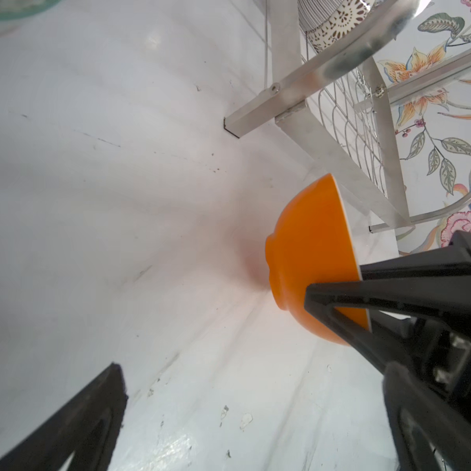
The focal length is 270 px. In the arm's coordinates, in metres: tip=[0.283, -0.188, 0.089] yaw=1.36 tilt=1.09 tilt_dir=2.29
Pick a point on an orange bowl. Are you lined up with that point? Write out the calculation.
Orange bowl: pixel (311, 252)
Where the gripper would land if lowered straight down: (138, 362)
Error right in the picture ≈ 0.055 m
Error up in the picture ≈ 0.055 m
Picture right, in the arm's axes = (cos(yaw), sin(yaw)) = (cos(1.36), sin(1.36)) = (0.209, 0.978)
Picture up, in the arm's axes = (-sin(yaw), cos(yaw)) = (-0.978, 0.209)
Move = error right · picture right + error up · picture up = 0.055 · (0.209, 0.978) + 0.055 · (-0.978, 0.209) = (-0.042, 0.065) m
Target = tip + move = (0.283, -0.188) + (-0.042, 0.065) = (0.241, -0.123) m
Length of the move = √((-0.042)² + 0.065²) = 0.077 m
Lined up (within 0.02 m)? 0.077 ≥ 0.02, so no
